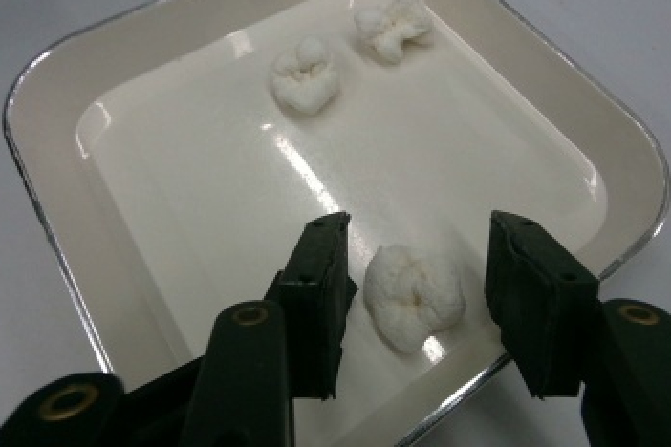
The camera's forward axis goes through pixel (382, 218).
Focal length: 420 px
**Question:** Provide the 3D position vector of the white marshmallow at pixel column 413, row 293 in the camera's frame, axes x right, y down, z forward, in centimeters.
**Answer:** [0.8, 1.8, 10.3]

